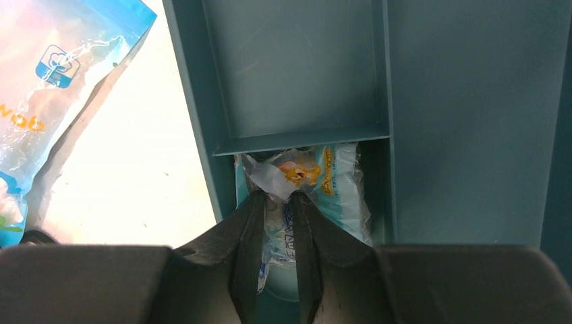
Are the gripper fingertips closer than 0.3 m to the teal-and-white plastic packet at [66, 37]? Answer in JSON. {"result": true}
